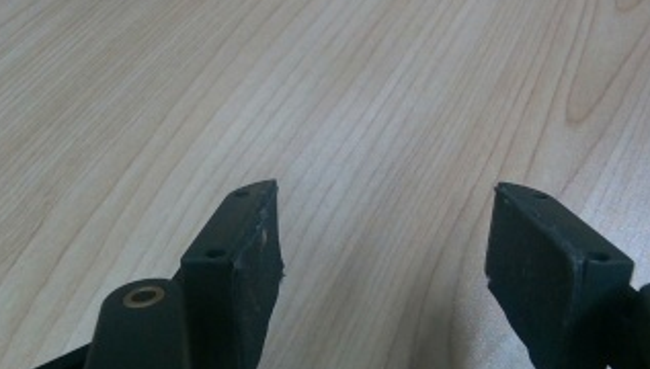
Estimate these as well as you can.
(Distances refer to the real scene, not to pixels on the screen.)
distance the spot at <99, 208> and the spot at <445, 273>
A rough figure will do. Write numbers in words.
eleven centimetres

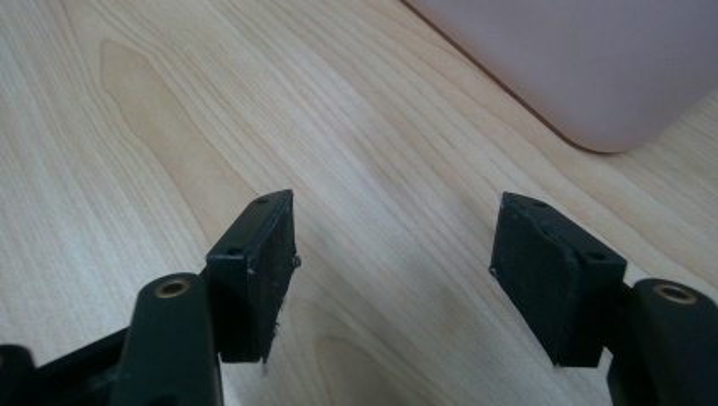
distance the spot at <209, 80> and the spot at <24, 264>
A rough figure will do. Write numbers in words.
ten centimetres

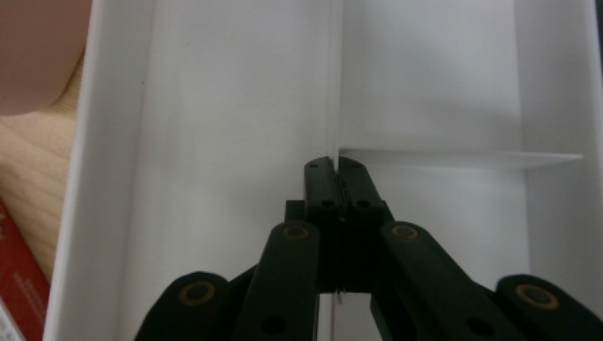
distance the spot at <415, 262> and the spot at <229, 290>
A rough figure will do. Write numbers in words.
four centimetres

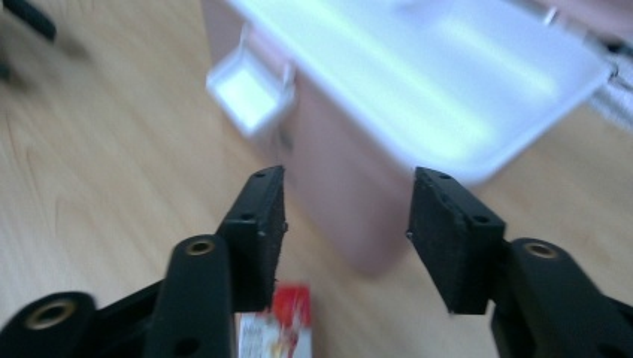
distance the spot at <145, 322> and the spot at <242, 206>
A rough figure will do. Write numbers in words.
three centimetres

